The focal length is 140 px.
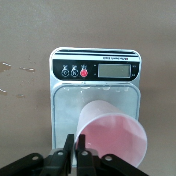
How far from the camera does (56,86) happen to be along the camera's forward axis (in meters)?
0.23

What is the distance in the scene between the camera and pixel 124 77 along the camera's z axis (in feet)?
0.79

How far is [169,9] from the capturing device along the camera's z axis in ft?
0.80

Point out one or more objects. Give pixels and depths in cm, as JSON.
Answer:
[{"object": "grey scale", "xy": [94, 70], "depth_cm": 23.0}, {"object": "pink cup", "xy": [113, 136], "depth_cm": 20.9}]

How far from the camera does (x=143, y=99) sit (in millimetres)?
273

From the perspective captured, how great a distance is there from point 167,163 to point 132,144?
20.9 centimetres

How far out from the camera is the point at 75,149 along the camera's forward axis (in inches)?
5.30

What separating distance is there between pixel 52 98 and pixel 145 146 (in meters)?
0.14

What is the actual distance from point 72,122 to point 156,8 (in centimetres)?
23.6

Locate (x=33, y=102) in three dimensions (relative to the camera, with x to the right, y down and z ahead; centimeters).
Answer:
(-9.6, 2.5, 24.7)

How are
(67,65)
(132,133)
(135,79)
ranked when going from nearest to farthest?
(132,133) < (67,65) < (135,79)

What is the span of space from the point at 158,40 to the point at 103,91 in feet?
0.44

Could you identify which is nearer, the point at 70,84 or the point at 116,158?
the point at 116,158

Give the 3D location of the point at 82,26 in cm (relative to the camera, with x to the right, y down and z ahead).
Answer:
(-0.9, -10.0, 23.1)

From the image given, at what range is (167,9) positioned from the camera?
0.24 meters

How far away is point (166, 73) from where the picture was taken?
0.880 feet

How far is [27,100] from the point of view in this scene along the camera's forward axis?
0.802ft
